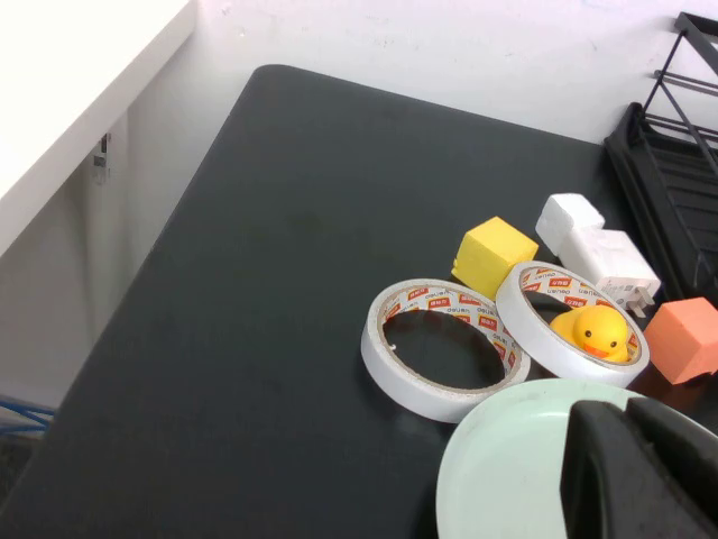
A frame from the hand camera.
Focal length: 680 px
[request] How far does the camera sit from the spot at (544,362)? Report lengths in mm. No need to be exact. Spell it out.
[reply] Three hundred ninety-seven millimetres
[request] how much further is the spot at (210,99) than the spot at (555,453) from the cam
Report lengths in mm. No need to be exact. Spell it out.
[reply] Three hundred fifty-four millimetres
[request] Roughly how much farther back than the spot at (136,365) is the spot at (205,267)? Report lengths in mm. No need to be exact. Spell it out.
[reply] Sixty-nine millimetres
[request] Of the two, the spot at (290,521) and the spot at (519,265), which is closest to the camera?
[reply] The spot at (290,521)
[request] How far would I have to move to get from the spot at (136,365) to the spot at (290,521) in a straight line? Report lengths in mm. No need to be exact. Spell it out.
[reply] One hundred sixteen millimetres
